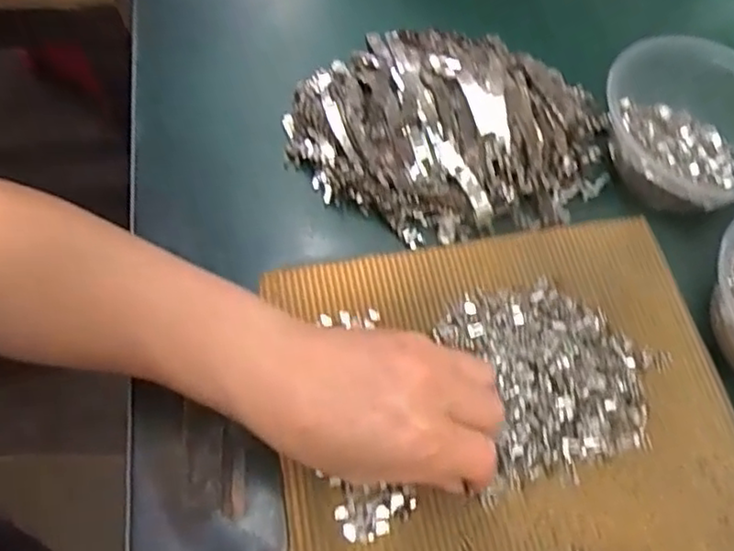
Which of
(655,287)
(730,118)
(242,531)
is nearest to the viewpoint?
(242,531)

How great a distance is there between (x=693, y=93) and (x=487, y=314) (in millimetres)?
235

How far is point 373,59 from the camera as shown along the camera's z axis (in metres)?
0.435

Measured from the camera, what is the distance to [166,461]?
1.196 feet

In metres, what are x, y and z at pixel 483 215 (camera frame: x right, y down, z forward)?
(0.078, -0.040, 0.435)

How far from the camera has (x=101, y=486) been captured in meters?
0.536

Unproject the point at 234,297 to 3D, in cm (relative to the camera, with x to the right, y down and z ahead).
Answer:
(-6.3, 1.0, 32.9)

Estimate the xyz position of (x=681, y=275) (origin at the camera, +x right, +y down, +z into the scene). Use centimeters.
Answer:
(22.8, 0.0, 46.5)

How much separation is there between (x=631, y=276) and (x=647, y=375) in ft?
0.214

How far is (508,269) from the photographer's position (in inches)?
16.43

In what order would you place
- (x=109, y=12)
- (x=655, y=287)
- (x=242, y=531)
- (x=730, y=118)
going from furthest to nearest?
(x=109, y=12)
(x=730, y=118)
(x=655, y=287)
(x=242, y=531)

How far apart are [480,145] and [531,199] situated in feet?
0.176

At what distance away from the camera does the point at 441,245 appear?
16.98 inches

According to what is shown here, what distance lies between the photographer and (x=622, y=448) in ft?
1.228

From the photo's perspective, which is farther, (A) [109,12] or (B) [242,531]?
(A) [109,12]

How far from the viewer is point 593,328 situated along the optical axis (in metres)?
0.396

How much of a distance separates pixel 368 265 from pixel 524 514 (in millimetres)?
167

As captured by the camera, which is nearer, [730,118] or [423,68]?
[423,68]

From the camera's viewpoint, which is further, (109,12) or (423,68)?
(109,12)

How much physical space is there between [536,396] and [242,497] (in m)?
0.165

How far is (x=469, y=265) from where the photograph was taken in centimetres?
41.6

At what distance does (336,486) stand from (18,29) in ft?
1.448

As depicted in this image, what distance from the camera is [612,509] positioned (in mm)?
361
